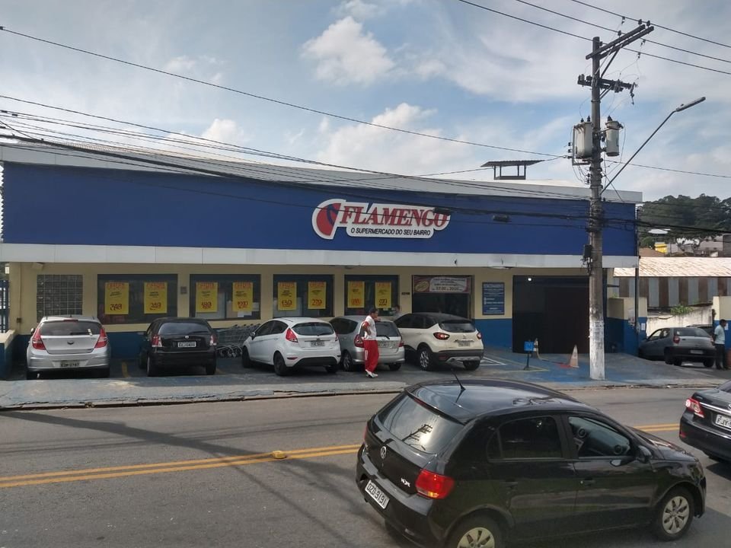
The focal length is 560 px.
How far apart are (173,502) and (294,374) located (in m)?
8.90

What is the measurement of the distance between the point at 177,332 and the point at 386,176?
8.69m

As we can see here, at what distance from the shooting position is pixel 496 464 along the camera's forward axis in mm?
4590

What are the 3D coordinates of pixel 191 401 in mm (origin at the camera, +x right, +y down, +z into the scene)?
(-3447, 2527, 11141)

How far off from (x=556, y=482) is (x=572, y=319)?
19607 millimetres

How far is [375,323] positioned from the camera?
15289 mm

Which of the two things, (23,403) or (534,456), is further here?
(23,403)

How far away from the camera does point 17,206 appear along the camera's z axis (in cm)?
1447

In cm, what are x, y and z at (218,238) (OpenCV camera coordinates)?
(-434, -105, 1666)

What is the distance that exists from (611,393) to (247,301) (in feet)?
37.1

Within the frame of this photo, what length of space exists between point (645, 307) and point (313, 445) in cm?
1968

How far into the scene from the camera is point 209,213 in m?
16.5

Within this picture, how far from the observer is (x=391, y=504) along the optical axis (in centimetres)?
469

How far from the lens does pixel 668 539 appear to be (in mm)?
5363

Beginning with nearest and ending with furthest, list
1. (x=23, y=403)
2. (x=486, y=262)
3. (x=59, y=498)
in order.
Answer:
(x=59, y=498), (x=23, y=403), (x=486, y=262)

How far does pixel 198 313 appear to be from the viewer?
18.0 m

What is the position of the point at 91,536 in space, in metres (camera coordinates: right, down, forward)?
(-2.41, 2.31, 4.94)

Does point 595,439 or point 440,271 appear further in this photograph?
point 440,271

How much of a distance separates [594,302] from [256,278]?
34.9 ft

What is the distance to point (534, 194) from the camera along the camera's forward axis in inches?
827

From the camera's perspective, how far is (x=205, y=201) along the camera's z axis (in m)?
16.5

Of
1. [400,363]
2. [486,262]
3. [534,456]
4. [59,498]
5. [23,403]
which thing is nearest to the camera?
[534,456]

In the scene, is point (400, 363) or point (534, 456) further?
point (400, 363)
